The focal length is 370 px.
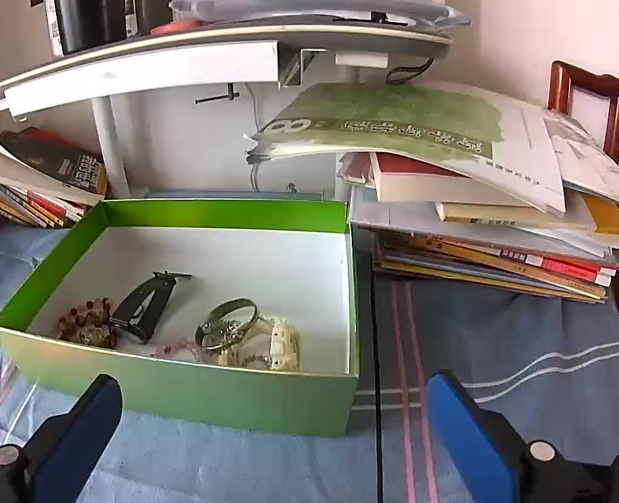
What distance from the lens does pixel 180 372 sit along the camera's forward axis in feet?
0.644

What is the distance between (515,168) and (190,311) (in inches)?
11.89

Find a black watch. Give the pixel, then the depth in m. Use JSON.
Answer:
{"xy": [145, 302], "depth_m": 0.301}

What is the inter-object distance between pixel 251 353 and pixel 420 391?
13.5cm

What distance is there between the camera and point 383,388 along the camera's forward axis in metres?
0.264

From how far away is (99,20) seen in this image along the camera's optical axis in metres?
0.240

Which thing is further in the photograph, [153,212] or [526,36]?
[526,36]

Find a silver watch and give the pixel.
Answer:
(225, 323)

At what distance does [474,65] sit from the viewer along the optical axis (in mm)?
447

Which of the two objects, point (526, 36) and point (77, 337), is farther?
point (526, 36)

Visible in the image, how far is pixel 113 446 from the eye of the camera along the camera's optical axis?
0.208 m

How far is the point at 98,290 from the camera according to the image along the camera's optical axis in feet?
1.116

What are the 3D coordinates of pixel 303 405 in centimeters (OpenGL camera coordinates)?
(-0.3, -9.2, -20.7)

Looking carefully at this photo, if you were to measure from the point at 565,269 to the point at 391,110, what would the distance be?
243 mm

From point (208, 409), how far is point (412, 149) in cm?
22.5

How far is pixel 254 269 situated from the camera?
15.03 inches

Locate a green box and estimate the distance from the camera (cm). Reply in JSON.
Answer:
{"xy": [185, 391], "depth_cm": 20.8}

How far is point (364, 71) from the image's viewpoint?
1.350 feet

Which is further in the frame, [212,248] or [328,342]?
[212,248]

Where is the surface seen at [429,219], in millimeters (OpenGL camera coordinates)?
(109, 30, -320)

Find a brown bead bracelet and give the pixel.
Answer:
(84, 320)

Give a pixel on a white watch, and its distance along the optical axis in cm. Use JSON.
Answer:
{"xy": [276, 345], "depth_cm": 24.9}
